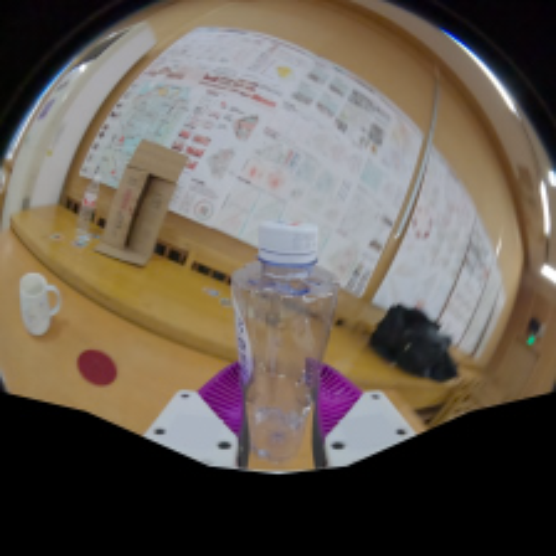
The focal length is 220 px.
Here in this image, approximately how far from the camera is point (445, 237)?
3.930 feet

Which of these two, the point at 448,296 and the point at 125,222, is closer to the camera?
the point at 125,222

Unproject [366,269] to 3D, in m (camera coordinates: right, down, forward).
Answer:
(0.466, -0.042, 1.090)

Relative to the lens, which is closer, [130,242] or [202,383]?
[202,383]

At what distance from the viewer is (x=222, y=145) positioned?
777mm

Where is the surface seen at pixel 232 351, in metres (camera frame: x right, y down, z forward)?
(-0.115, 0.183, 0.510)

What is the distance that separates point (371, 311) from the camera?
1.188 m

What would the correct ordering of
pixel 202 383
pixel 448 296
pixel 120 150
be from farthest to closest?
1. pixel 448 296
2. pixel 120 150
3. pixel 202 383

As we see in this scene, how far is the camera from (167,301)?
0.538 m

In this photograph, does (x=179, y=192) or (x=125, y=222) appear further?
(x=179, y=192)

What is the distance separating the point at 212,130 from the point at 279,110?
316mm

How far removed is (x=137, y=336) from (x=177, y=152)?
60.1 cm

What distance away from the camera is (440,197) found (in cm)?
109.3

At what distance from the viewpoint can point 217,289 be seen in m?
0.811

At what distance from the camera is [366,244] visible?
3.443 feet

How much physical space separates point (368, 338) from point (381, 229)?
0.626 metres

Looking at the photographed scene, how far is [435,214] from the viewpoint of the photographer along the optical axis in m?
1.119

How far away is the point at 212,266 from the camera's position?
0.913 m

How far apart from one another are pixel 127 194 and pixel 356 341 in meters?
1.182

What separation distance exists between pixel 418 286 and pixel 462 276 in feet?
2.171

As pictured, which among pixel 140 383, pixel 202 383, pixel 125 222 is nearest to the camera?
pixel 140 383

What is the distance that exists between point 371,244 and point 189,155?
0.973 metres

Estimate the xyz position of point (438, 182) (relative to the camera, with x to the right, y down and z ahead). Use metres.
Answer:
(1.082, -0.642, 1.055)
